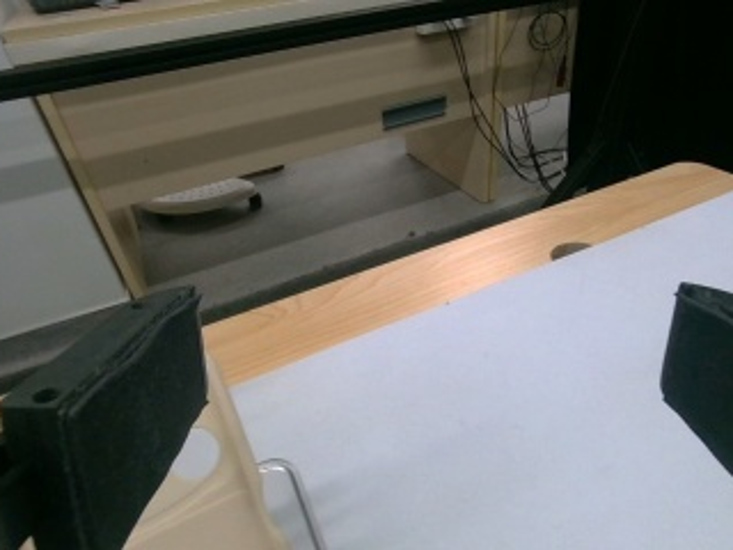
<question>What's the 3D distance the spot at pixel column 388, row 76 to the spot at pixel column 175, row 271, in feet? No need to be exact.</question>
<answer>roughly 3 ft</answer>
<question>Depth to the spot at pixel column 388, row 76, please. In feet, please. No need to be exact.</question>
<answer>roughly 5 ft</answer>
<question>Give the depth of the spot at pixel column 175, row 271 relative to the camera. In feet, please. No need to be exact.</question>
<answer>roughly 5 ft</answer>
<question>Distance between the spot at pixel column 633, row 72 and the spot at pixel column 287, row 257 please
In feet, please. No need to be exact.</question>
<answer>roughly 4 ft</answer>
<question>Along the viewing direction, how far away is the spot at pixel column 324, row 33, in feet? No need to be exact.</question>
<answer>roughly 3 ft</answer>
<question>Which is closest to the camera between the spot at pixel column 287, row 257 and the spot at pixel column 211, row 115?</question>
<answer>the spot at pixel column 211, row 115</answer>
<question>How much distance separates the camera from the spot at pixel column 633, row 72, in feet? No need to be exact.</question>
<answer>roughly 4 ft</answer>
